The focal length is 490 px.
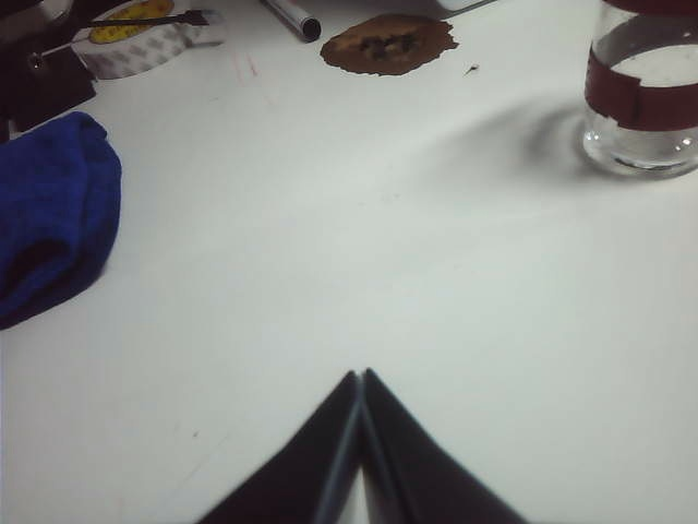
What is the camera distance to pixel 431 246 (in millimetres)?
235

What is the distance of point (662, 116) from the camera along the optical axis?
0.635ft

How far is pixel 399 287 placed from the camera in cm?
22.5

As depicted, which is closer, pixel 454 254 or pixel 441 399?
pixel 441 399

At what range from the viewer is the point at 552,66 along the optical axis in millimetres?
300

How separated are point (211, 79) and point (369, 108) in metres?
0.157

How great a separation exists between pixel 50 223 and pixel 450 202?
0.687 ft

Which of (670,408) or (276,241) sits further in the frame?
(276,241)

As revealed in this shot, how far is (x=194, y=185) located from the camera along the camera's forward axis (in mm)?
313

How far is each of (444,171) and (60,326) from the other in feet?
0.721

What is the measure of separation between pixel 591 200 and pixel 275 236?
0.157 meters

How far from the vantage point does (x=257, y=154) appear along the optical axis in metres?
0.318

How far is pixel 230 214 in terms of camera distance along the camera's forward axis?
0.938 ft

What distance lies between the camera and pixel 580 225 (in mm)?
223

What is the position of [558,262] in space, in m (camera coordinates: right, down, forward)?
(0.086, -0.001, 0.213)

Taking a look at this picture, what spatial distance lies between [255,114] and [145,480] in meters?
0.244

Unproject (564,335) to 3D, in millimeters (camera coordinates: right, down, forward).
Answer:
(80, 28, 192)

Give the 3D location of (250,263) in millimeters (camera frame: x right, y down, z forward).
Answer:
(-56, 0, 258)

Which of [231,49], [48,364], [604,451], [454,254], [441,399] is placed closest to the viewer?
[604,451]

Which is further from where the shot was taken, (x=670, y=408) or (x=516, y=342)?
(x=516, y=342)

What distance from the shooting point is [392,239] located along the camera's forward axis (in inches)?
9.60

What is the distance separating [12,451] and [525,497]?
21.9 centimetres

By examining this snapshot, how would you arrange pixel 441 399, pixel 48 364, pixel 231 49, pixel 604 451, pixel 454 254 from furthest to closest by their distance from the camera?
1. pixel 231 49
2. pixel 48 364
3. pixel 454 254
4. pixel 441 399
5. pixel 604 451
